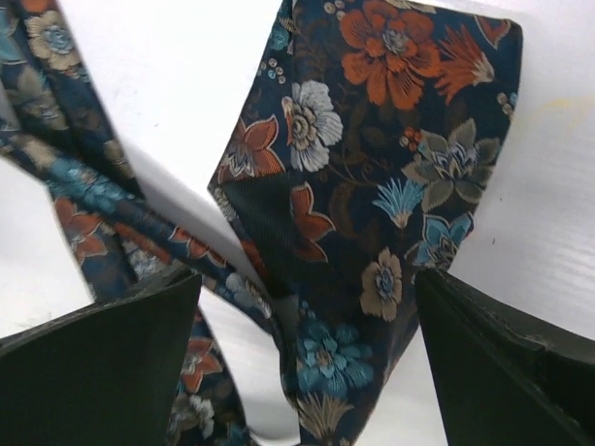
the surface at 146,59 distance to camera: 17.7 cm
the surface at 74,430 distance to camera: 7.4 cm
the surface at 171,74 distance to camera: 17.7 cm
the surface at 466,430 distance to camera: 10.2 cm
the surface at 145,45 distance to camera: 17.5 cm
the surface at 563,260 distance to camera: 16.6 cm
